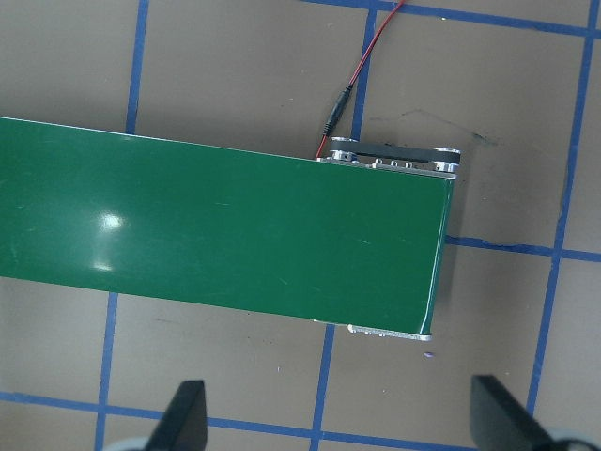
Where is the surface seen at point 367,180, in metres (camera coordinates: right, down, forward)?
(0.059, -0.041, 0.405)

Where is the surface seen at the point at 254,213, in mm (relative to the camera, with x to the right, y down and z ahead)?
(-47, -10, 408)

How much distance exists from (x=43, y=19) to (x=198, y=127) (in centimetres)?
20.0

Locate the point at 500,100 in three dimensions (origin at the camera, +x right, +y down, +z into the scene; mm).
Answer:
(212, -135, 468)

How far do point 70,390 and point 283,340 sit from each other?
0.248 meters

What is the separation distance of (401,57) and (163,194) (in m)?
0.285

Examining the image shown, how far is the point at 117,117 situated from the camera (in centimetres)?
46.8

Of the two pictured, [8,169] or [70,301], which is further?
[70,301]

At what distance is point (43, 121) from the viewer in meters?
0.469

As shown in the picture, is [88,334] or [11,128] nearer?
[11,128]

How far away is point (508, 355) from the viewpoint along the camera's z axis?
48.8cm

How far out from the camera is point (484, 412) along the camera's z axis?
0.437ft

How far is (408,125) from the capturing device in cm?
46.9

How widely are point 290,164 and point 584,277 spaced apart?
353 mm

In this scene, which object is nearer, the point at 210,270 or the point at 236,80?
the point at 210,270

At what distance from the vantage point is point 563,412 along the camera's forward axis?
0.494 m

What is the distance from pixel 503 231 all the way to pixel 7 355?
57.4 cm

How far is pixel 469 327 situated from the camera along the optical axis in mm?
486

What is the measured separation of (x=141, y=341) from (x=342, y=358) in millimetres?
226

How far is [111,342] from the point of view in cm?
48.7

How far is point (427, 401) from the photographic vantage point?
492 millimetres
